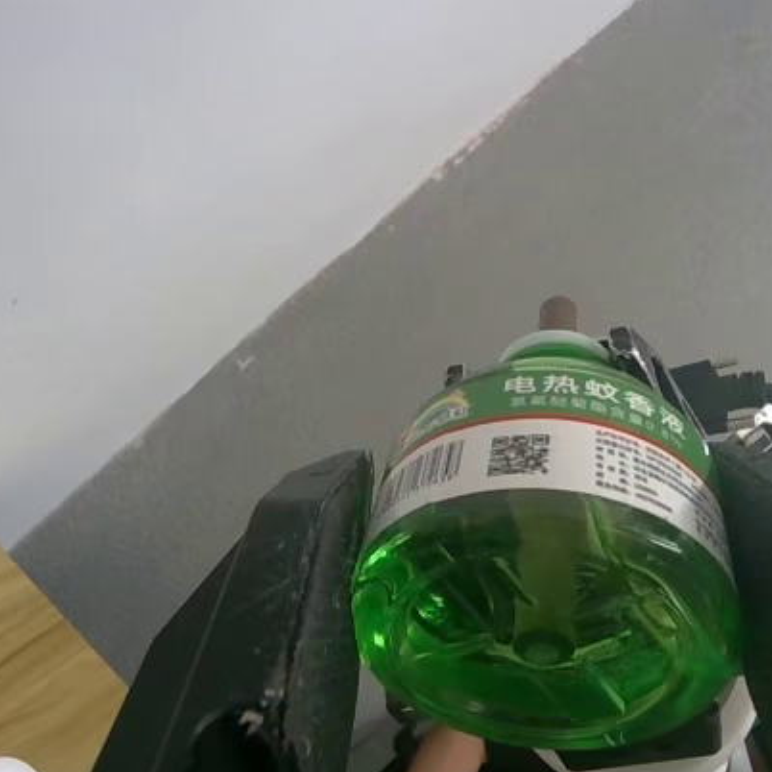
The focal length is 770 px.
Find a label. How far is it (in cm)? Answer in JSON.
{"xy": [575, 456], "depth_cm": 7.9}
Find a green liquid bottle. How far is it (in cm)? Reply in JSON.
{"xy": [548, 605], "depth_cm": 8.2}
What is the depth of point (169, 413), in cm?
69.0
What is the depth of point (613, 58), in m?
0.658
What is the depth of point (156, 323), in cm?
49.0
